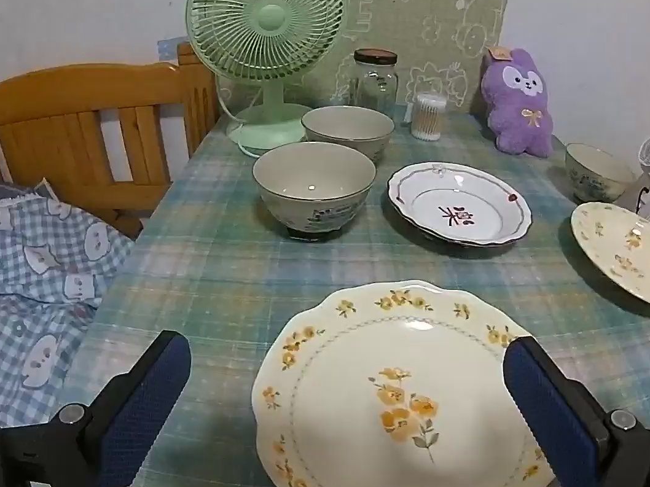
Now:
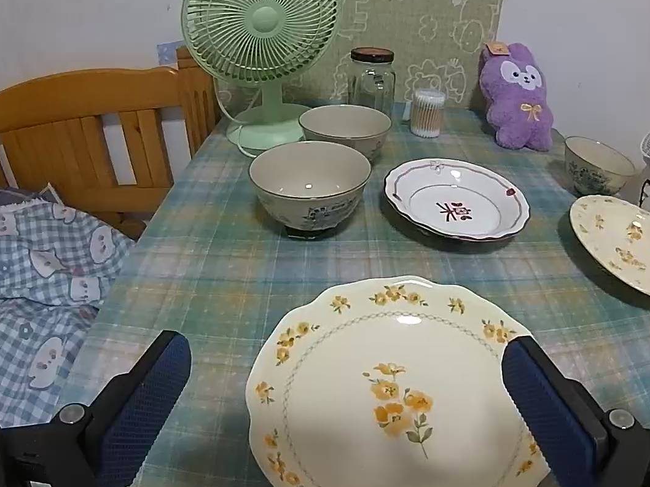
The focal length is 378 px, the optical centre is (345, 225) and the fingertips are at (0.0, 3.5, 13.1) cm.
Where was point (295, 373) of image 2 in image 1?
[301, 377]
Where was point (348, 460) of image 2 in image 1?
[356, 466]
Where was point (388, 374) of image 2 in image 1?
[394, 379]
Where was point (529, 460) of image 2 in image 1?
[535, 465]
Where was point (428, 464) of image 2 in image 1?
[434, 469]
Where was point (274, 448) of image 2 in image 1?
[281, 454]
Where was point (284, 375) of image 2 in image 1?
[290, 380]
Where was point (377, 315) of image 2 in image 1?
[383, 319]
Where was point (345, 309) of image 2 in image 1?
[351, 313]
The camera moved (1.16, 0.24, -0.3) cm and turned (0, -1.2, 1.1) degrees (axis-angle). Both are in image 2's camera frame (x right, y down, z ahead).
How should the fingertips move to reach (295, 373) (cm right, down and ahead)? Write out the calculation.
In image 1: (301, 377)
Lens distortion: small
Corrected for the turn = (301, 377) rotated by (0, 1.2, -1.1) degrees = (312, 377)
Disparity in x = 312 - 295 = 17 px
Pixels from centre = 312 - 345 = -33 px
Depth = (focal length * move right - pixels from centre * move ahead) / disparity = (378 * 1.16 - (-33) * (-0.3)) / 17 = (438.48 - 9.9) / 17 = 428.58 / 17 = 25.2 cm
Right of the camera ~ -3.6 cm
Down from the camera ~ 10.5 cm
Offset = (right, down, depth) - fingertips = (-3.6, 10.5, 25.2) - (0.0, 3.5, 13.1) = (-3.6, 7.0, 12.1) cm
If I closed now, would that point be between the fingertips? no
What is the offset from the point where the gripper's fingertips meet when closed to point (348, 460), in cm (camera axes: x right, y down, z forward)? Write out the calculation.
In image 1: (356, 466)
Lens distortion: significant, but it mostly cancels in the depth
Corrected for the turn = (356, 466) rotated by (0, 1.2, -1.1) degrees = (369, 466)
Disparity in x = 369 - 348 = 21 px
Pixels from centre = 369 - 345 = 24 px
Depth = (focal length * move right - pixels from centre * move ahead) / disparity = (378 * 1.16 - 24 * (-0.3)) / 21 = (438.48 - (-7.2)) / 21 = 445.68 / 21 = 21.2 cm
Right of the camera ~ 0.2 cm
Down from the camera ~ 15.3 cm
Offset = (right, down, depth) - fingertips = (0.2, 15.3, 21.2) - (0.0, 3.5, 13.1) = (0.2, 11.8, 8.1) cm
If I closed now, would that point be between the fingertips? no
